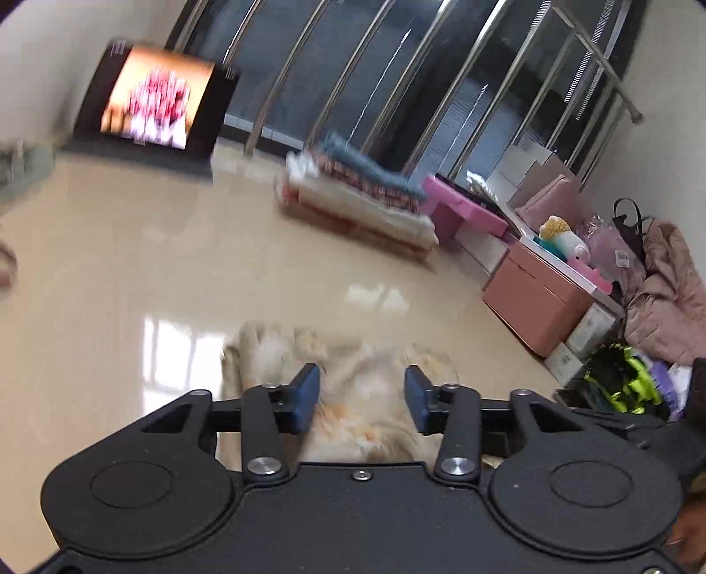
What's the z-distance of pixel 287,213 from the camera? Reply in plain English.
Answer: Looking through the camera, pixel 287,213 is about 493 mm away.
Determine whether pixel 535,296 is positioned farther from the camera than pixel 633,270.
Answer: No
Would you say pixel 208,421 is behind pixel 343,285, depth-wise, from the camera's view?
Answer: No
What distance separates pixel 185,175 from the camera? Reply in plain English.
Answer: Pixel 185,175 appears at a camera distance of 438 mm.
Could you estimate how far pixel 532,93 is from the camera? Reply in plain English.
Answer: The depth of pixel 532,93 is 781 mm.
